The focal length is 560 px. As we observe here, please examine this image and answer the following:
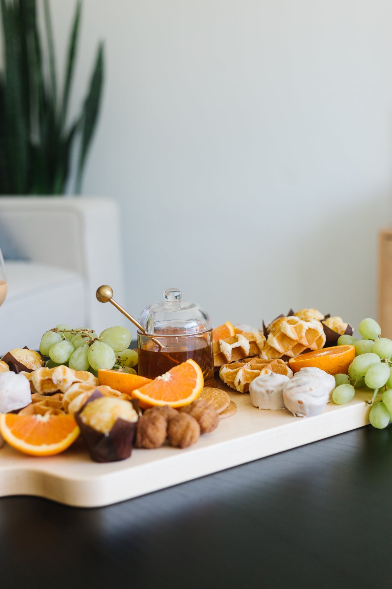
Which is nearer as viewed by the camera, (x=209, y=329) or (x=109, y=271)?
(x=209, y=329)

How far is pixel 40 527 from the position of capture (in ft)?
1.78

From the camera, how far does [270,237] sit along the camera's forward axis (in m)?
2.66

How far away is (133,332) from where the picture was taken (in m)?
2.83

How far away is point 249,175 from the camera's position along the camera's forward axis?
2.66 metres

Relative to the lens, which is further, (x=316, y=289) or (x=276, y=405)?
(x=316, y=289)

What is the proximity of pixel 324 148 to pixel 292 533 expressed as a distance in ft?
7.12

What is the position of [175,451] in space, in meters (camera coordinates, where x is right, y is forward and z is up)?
(-0.02, 0.61, -0.17)

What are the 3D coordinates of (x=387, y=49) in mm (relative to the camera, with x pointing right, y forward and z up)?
(761, 2229, 971)

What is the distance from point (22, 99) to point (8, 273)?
3.70ft

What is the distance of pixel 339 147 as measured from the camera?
2418 mm

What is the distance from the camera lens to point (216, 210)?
2783mm

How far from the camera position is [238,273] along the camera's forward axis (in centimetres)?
279

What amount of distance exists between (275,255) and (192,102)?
0.85m

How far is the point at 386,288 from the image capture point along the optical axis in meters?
2.04

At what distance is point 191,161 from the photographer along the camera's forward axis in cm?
281

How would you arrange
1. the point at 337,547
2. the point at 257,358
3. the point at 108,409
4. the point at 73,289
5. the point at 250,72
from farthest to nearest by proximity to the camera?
the point at 250,72
the point at 73,289
the point at 257,358
the point at 108,409
the point at 337,547

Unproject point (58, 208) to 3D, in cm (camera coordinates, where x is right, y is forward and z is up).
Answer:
(-54, 219, 33)

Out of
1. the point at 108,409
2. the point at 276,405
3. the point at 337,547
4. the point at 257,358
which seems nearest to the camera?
the point at 337,547

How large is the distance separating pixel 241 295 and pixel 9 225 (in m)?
1.15

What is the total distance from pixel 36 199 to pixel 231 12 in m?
1.23

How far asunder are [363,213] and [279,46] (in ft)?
2.68

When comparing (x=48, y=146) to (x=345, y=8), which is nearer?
(x=345, y=8)
